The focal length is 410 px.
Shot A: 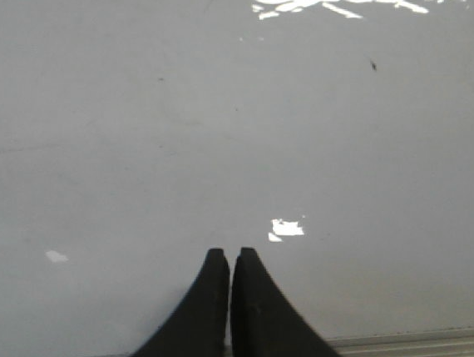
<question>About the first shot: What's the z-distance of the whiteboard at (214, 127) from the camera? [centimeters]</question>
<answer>15.1</answer>
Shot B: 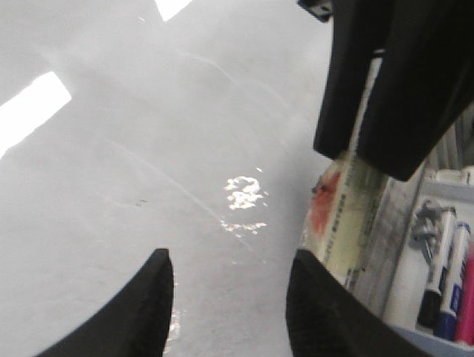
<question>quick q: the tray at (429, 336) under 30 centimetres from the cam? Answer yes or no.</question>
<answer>no</answer>
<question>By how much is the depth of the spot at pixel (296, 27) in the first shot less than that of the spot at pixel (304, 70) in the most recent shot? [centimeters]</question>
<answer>17.7</answer>
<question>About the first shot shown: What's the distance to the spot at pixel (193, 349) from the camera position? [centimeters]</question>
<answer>6.8</answer>
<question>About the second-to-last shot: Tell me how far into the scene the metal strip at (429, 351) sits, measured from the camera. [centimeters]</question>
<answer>14.6</answer>
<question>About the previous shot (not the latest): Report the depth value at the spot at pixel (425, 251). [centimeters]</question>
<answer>14.8</answer>
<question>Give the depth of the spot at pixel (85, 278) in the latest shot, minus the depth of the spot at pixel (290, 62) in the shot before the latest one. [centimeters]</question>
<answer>3.9</answer>
